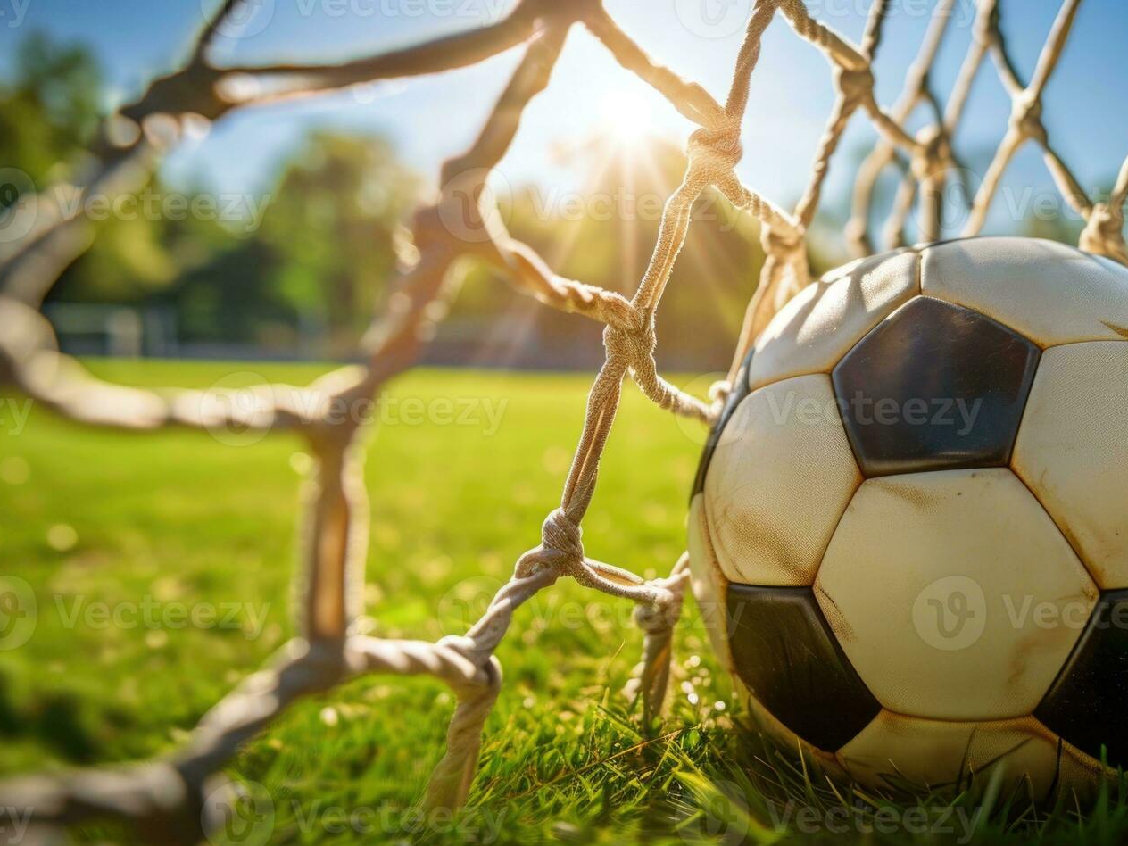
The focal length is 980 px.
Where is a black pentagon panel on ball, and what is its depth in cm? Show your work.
Location: (934, 389)
Endpoints: (842, 418), (1039, 356)
Size in the image = √((1039 - 842)² + (418 - 356)²) = 207 px
Real size ≈ 7.6 cm
Depth = focal length · real size / size in the image = 980 · 7.6 / 207 = 36.0 cm
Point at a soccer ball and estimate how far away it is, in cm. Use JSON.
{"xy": [989, 520], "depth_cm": 34.0}
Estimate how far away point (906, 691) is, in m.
0.35
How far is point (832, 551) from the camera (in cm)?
36.1
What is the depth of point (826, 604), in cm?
36.1
